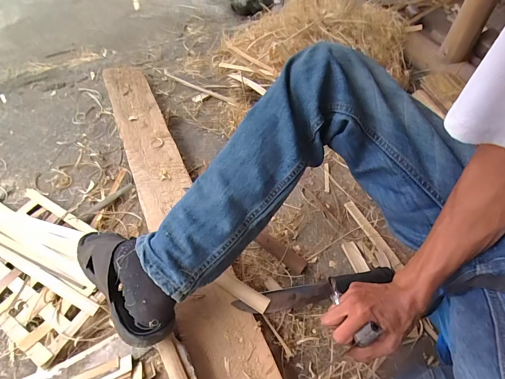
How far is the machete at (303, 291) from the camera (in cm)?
58.2
